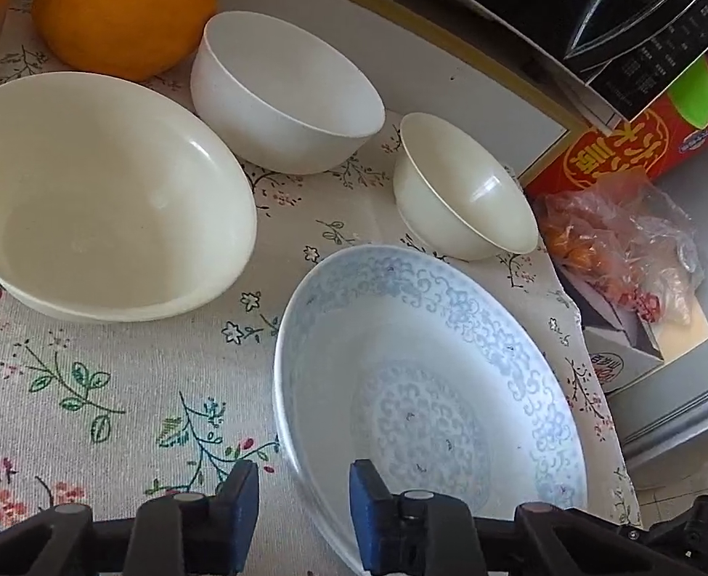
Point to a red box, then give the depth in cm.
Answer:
[651,137], 63.6 cm

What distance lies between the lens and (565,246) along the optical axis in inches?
24.94

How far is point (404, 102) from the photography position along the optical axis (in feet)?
1.442

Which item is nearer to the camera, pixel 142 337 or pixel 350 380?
pixel 142 337

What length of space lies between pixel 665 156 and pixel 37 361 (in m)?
0.782

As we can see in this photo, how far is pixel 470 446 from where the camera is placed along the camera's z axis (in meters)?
0.244

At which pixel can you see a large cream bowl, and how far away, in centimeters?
(94, 196), 20.4 centimeters

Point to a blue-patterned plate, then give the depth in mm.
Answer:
(425,391), 247 mm

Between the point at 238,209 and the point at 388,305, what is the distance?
0.094 metres

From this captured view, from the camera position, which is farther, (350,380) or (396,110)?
(396,110)

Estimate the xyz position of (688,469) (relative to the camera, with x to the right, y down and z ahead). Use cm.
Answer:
(63.6, 31.5, 83.0)

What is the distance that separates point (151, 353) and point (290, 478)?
0.223ft

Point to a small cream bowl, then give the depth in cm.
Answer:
(463, 196), 36.5 cm

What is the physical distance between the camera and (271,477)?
18.3 cm

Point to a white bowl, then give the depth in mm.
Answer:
(289, 94), 310 mm

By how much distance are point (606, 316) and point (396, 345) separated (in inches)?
19.80

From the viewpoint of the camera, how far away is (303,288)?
20.3cm

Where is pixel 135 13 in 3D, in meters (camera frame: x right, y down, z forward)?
(-0.100, -0.134, 0.219)

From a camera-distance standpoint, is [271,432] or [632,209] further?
[632,209]

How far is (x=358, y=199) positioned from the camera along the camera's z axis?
0.314m

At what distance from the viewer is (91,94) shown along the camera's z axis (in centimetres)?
18.5

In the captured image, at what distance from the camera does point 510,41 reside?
48.3 cm
